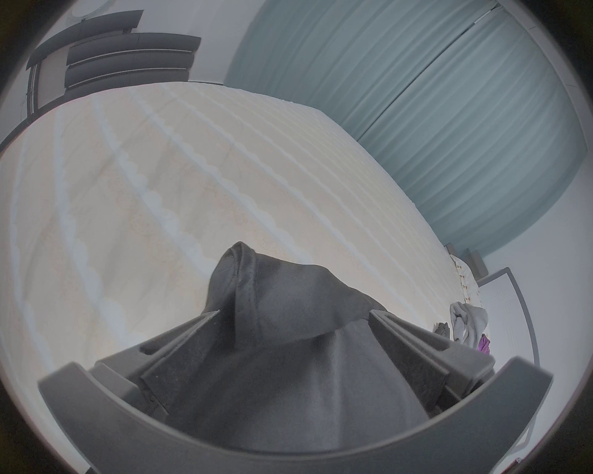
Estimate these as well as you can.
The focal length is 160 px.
does the camera sit more than 2000 millimetres from the spot at pixel (393, 141)
=> no
I'd like the distance from the camera to the spot at pixel (177, 221). Use mm.
=> 116 millimetres
What's the distance from my viewpoint to the spot at pixel (239, 205) in mm?
=> 159 millimetres
distance from camera to the spot at pixel (384, 291) in mm?
=> 216 millimetres
How far apart are the spot at pixel (384, 291) and the spot at pixel (281, 219) in real space, point to point in mm?
=> 187 millimetres
At what distance from the camera does the spot at pixel (225, 150) appear in mm?
=> 194 millimetres
what is distance of the spot at pixel (358, 277) to the camera
Use mm.
=> 199 millimetres
